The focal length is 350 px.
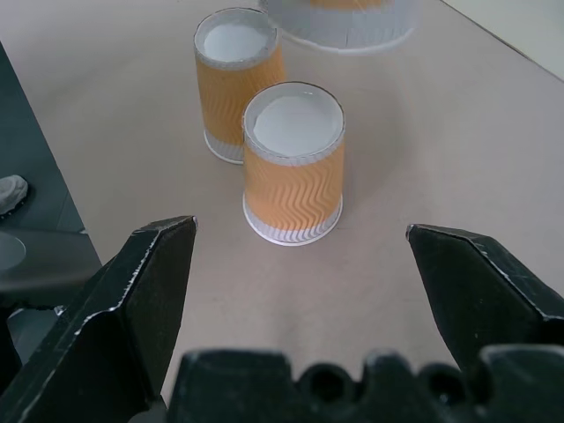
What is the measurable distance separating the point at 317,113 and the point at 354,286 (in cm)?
11.1

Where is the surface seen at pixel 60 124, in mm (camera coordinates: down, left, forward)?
(-72, 183, 290)

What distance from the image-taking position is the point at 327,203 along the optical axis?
0.206 m

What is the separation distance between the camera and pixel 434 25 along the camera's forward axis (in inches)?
13.57

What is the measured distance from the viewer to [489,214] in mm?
244

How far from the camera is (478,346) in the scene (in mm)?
72

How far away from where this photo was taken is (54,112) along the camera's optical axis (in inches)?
11.68

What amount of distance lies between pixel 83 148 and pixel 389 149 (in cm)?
24.4

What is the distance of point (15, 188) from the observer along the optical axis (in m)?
1.149

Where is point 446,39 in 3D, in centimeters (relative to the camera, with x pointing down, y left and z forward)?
(-16.6, -16.2, 33.5)

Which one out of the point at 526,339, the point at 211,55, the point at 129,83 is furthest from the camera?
the point at 129,83

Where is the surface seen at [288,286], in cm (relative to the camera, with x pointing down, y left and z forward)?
(4.8, -0.7, 22.3)

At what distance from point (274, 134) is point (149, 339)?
0.416ft

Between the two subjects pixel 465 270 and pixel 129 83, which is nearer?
pixel 465 270

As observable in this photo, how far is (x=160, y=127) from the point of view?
0.286m

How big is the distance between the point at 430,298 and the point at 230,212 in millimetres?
174

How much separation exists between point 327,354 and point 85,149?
238 millimetres

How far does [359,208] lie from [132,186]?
0.167 m

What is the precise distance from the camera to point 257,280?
0.225m

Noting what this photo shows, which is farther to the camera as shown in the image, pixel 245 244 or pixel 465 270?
pixel 245 244

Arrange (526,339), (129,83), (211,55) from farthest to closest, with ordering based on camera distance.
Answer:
(129,83)
(211,55)
(526,339)

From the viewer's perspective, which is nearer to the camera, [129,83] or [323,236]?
[323,236]

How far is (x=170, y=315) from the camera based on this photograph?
0.250 feet
